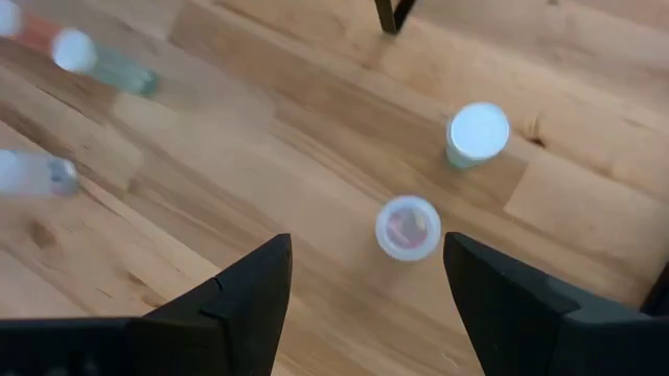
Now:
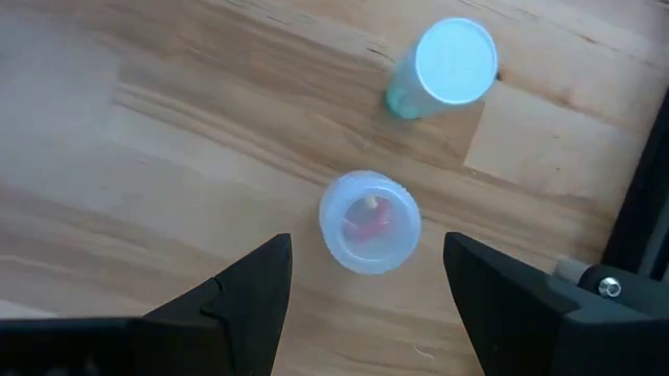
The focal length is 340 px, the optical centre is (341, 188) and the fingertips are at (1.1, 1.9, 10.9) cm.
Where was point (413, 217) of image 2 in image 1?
[435, 230]
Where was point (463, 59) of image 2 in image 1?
[484, 129]
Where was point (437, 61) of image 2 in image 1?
[466, 129]
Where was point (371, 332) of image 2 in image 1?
[407, 328]
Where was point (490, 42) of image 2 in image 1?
[505, 120]
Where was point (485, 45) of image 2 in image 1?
[501, 122]
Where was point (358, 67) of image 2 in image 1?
[431, 128]
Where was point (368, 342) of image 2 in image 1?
[403, 335]
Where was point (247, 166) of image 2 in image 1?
[341, 186]
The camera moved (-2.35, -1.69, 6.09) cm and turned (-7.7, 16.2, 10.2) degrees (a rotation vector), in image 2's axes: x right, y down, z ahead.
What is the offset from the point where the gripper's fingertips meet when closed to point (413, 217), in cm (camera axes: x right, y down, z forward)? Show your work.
In image 1: (435, 230)
Lens distortion: small
With the camera's turn undone = (435, 230) rotated by (7.7, -16.2, -10.2) degrees = (338, 175)
Parallax in x = 338 - 413 = -75 px
Pixels from centre = 338 - 341 = -3 px
Depth = (focal length * move right - pixels from centre * move ahead) / parallax = (340 * (-2.35) - (-3) * 6.09) / (-75) = (-799 - (-18.27)) / (-75) = -780.73 / (-75) = 10.4 cm
Right of the camera = (x - centre x) * depth / focal length = (413 - 341) * 10.4 / 340 = 2.2 cm
Down from the camera = (y - centre y) * depth / focal length = (217 - 188) * 10.4 / 340 = 0.9 cm
From the fingertips = (right, down, depth) - fingertips = (2.2, 0.9, 10.4) - (1.1, 1.9, 10.9) = (1.1, -1.0, -0.5) cm
Between the fingers? maybe
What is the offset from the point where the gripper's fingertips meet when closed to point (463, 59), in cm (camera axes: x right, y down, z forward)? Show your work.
In image 1: (484, 129)
Lens distortion: small
With the camera's turn undone = (484, 129) rotated by (7.7, -16.2, -10.2) degrees = (368, 71)
Parallax in x = 368 - 463 = -95 px
Pixels from centre = 368 - 341 = 27 px
Depth = (focal length * move right - pixels from centre * move ahead) / parallax = (340 * (-2.35) - 27 * 6.09) / (-95) = (-799 - 164.43) / (-95) = -963.43 / (-95) = 10.1 cm
Right of the camera = (x - centre x) * depth / focal length = (463 - 341) * 10.1 / 340 = 3.6 cm
Down from the camera = (y - centre y) * depth / focal length = (59 - 188) * 10.1 / 340 = -3.8 cm
From the fingertips = (right, down, depth) - fingertips = (3.6, -3.8, 10.1) - (1.1, 1.9, 10.9) = (2.5, -5.7, -0.8) cm
Between the fingers? no
